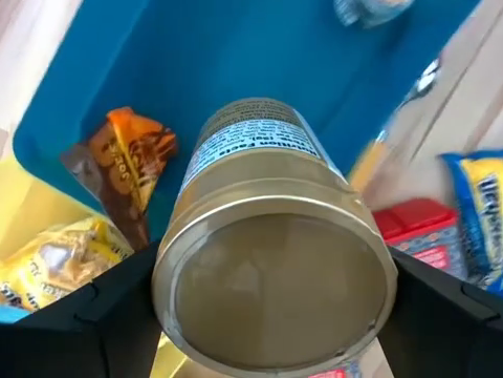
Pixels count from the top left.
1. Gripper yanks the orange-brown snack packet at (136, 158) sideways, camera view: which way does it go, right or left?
right
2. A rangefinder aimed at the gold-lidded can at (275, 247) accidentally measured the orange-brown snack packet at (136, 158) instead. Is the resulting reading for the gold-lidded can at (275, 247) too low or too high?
too high
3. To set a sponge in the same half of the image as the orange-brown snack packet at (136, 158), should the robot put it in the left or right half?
left
